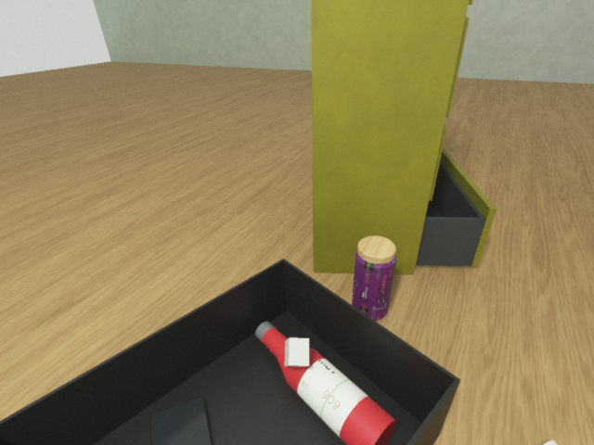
Not the pixel distance, the real one: how far is the block @ (x=297, y=352) from the jar @ (x=373, y=275)? Use a full sentence.
Answer: distance from the block @ (x=297, y=352) to the jar @ (x=373, y=275) is roughly 18.1 cm
How far away does the spot at (x=358, y=376) sit from the point where this was shot? Use a full sentence.
Answer: The range from the camera to the spot at (x=358, y=376) is 50.0 cm.
Which lies at a shorter distance from the camera: the jar @ (x=373, y=275) or the block @ (x=297, y=352)? Use a full sentence.
Answer: Between the jar @ (x=373, y=275) and the block @ (x=297, y=352), the lens is nearest to the block.
What depth does the camera see the bottle @ (x=332, y=395) at? Use a full sentence.
Answer: Seen from the camera, the bottle @ (x=332, y=395) lies at a depth of 41.8 cm.
Distance of the spot at (x=19, y=413) from the lens? Use a full sentence.
Answer: The scene depth at the spot at (x=19, y=413) is 35.1 cm.
